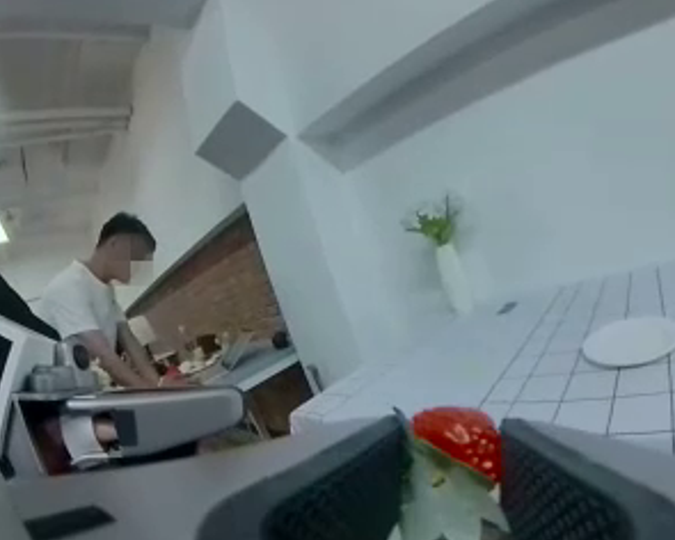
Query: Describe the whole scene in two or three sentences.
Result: A gripper with dark, textured jaws holds a red strawberry with its green leaves toward the camera, beside a white surface with dark grid lines. A white plate and a white vase of flowers stand on that surface against a pale wall. On the left, a dark-haired person in a white T-shirt works at a cluttered counter, with a grey mechanical device nearer the camera.
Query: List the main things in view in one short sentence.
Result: In view are a strawberry, gripper jaws, a plate, a tiled counter, a vase with flowers, and a person.
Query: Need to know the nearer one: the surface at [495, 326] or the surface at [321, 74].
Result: surface at [495, 326]
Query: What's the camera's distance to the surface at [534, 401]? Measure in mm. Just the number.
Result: 382
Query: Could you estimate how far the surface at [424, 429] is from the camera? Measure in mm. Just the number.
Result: 110
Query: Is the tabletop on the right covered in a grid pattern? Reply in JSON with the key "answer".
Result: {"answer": "yes"}
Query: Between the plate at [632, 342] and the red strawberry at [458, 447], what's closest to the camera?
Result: red strawberry
